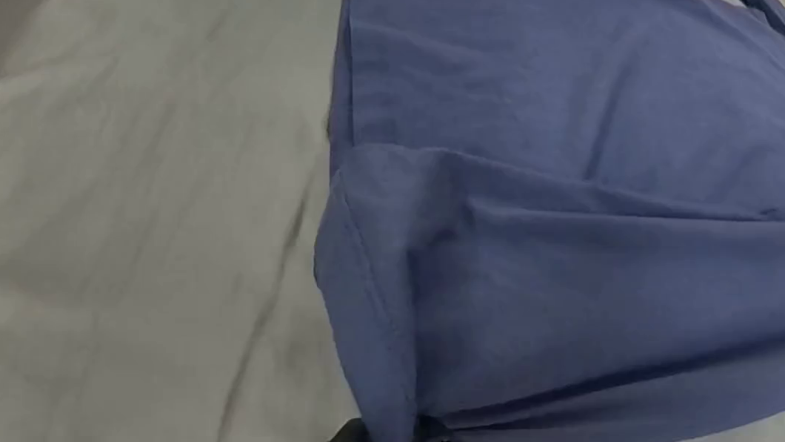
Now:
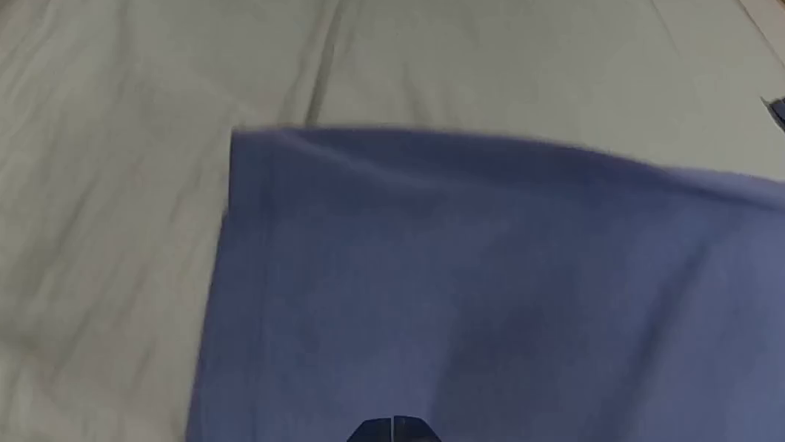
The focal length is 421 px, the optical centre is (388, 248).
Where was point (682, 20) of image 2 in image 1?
out of view
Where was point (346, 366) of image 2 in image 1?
[445, 80]
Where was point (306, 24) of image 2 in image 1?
out of view
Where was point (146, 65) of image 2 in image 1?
out of view
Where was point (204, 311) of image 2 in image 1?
[339, 58]
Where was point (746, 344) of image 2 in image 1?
[726, 114]
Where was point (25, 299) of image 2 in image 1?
[178, 74]
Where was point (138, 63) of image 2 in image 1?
out of view
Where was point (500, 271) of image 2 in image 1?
[535, 43]
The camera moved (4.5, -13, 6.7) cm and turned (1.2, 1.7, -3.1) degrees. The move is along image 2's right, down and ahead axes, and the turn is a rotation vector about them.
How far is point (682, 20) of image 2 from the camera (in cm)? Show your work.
Match in image 1: out of view, so can't triangulate
Depth ≈ 32.2 cm
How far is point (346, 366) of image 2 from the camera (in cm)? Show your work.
Match in image 1: (445, 80)
Lens distortion: too large to triangulate
Depth ≈ 15.4 cm
